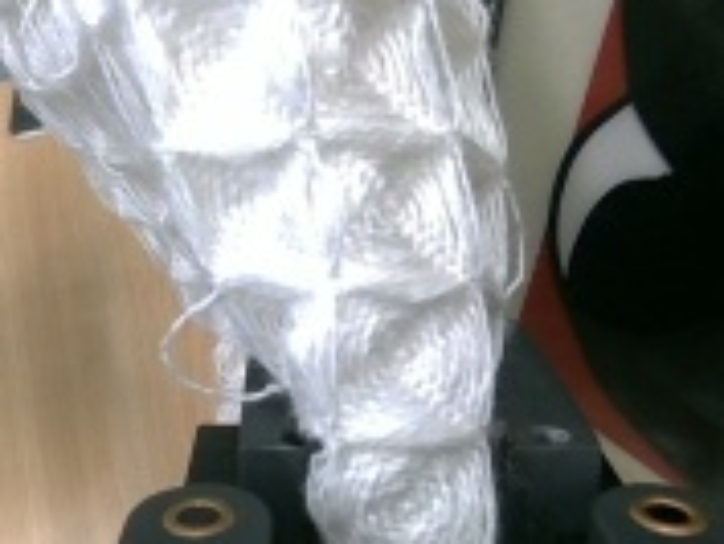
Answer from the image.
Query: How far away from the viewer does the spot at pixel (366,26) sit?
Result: 7.4 cm
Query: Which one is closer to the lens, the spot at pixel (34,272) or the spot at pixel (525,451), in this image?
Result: the spot at pixel (525,451)
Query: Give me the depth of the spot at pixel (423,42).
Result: 7.5 cm
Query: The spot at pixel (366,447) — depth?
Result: 7.5 cm
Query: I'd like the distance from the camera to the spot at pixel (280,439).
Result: 8.1 cm
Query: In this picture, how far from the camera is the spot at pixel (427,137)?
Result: 7.5 cm
